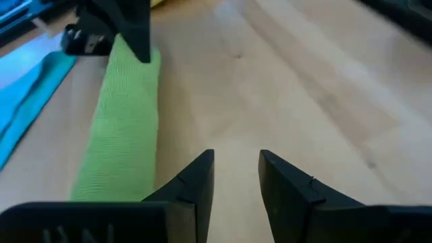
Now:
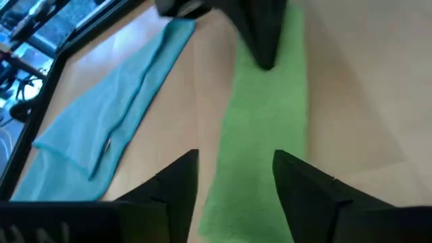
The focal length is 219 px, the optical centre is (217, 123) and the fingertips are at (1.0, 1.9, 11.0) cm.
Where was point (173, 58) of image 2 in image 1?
[50, 92]
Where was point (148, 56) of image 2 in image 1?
[24, 88]
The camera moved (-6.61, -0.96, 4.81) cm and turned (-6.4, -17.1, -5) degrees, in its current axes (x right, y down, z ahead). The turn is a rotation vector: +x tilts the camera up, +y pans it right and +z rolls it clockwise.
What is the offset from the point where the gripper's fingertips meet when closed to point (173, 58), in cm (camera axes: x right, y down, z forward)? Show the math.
In image 1: (50, 92)
Lens distortion: small
Without the rotation = (50, 92) rotated by (6.4, 17.1, 5) degrees = (137, 63)
Shift in x = 137 - 173 = -36 px
Pixels from centre = 137 - 217 = -80 px
Depth = (focal length * move right - pixels from centre * move ahead) / shift = (219 * (-6.61) - (-80) * 4.81) / (-36) = (-1447.59 - (-384.8)) / (-36) = -1062.79 / (-36) = 29.5 cm
Right of the camera = (x - centre x) * depth / focal length = (173 - 217) * 29.5 / 219 = -5.9 cm
Down from the camera = (y - centre y) * depth / focal length = (58 - 123) * 29.5 / 219 = -8.8 cm
Offset = (right, down, depth) - fingertips = (-5.9, -8.8, 29.5) - (1.0, 1.9, 11.0) = (-6.9, -10.7, 18.5) cm
Would closing now pinch that exact spot? no
